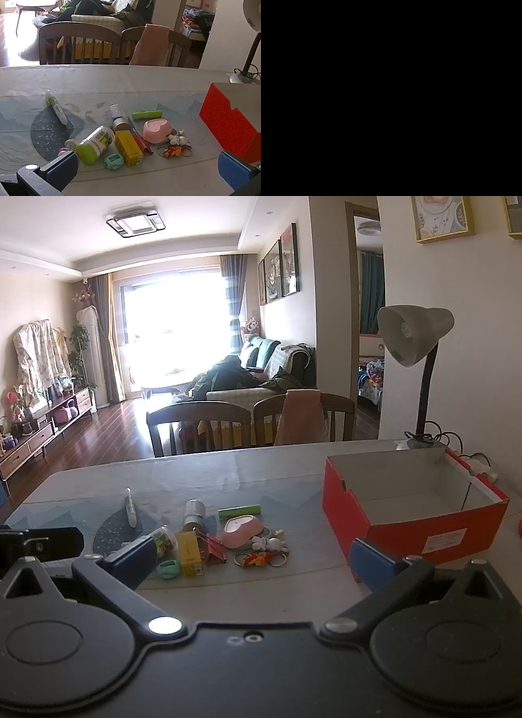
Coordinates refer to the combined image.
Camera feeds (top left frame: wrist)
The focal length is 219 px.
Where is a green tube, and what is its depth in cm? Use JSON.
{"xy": [147, 114], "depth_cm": 53.5}
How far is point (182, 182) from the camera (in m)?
0.40
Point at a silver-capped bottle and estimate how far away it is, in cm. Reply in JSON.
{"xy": [118, 115], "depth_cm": 47.4}
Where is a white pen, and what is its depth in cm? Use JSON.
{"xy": [57, 107], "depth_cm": 48.2}
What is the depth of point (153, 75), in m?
0.75
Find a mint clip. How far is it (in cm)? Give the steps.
Position in the image: (114, 162)
Endpoints: (104, 165), (123, 158)
Size in pixels = sqrt((123 - 104)^2 + (165 - 158)^2) = 20 px
Real size: about 3.7 cm
Depth = focal length * real size / size in pixels = 219 * 3.7 / 20 = 40.5 cm
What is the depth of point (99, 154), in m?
0.39
